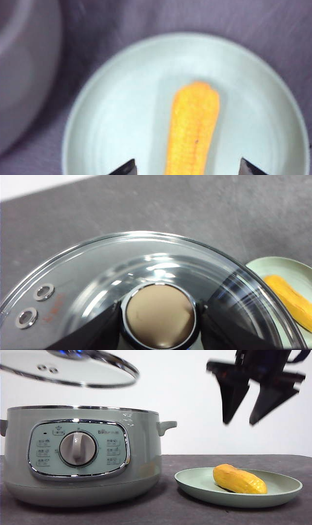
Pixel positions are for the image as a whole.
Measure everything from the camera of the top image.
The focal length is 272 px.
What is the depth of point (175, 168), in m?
0.209
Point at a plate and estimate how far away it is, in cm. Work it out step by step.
Location: (257, 108)
Endpoints: (62, 145), (308, 145)
Apparent size = 308 - 62 = 246 px
Physical size: about 20.2 cm
Depth = focal length * physical size / apparent size = 272 * 20.2 / 246 = 22.3 cm
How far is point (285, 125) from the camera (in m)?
0.238
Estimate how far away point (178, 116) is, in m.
0.215
